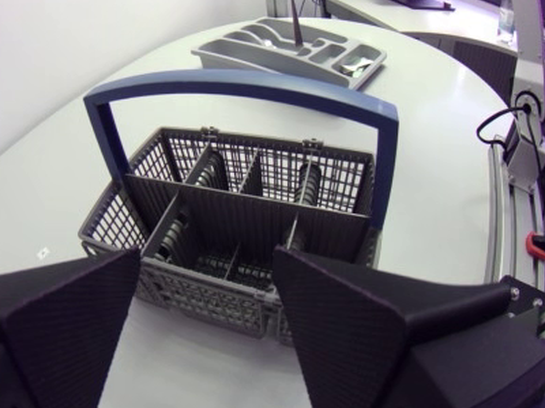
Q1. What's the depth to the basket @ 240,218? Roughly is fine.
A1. 11 in

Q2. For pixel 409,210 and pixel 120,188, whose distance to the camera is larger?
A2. pixel 409,210

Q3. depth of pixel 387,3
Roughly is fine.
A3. 44 in

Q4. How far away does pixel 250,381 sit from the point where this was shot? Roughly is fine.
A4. 10 in

